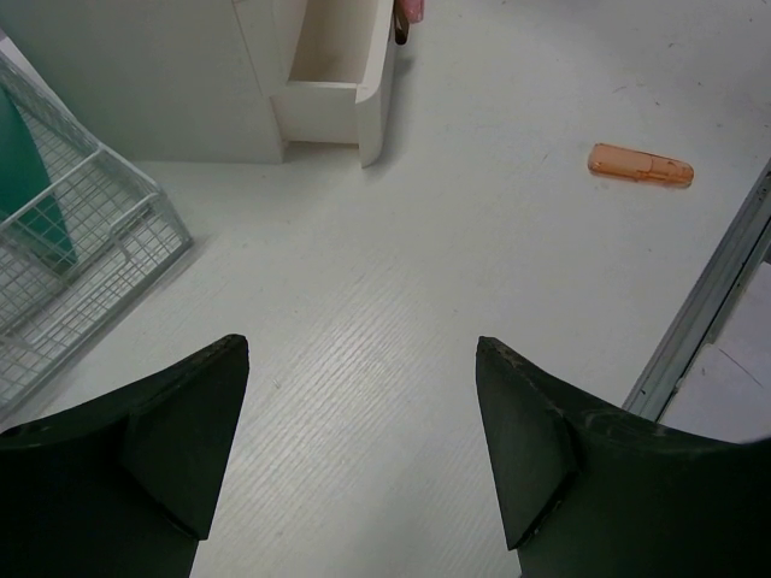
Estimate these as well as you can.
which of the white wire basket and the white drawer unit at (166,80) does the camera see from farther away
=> That would be the white wire basket.
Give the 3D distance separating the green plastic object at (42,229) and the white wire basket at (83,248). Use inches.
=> Best guess: 1.5 inches.
